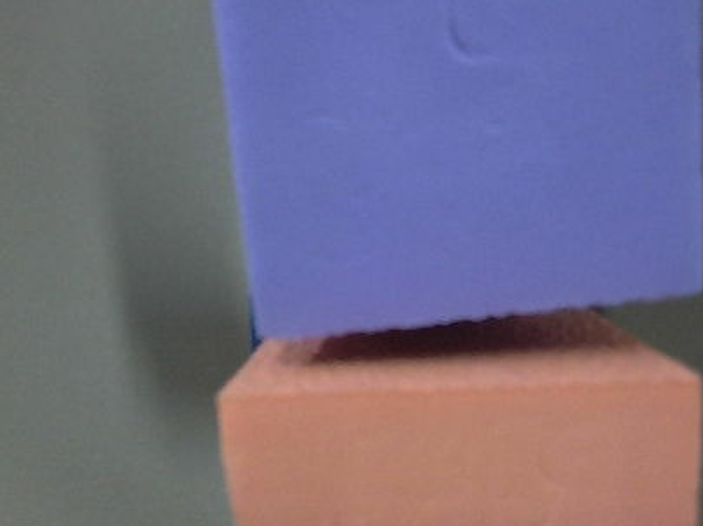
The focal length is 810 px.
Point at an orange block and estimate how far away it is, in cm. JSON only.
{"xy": [466, 500], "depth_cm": 9.8}
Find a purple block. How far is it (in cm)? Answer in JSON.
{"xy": [466, 75], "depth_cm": 9.7}
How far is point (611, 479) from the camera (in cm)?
9.7
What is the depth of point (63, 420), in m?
0.17
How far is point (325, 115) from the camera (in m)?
0.10
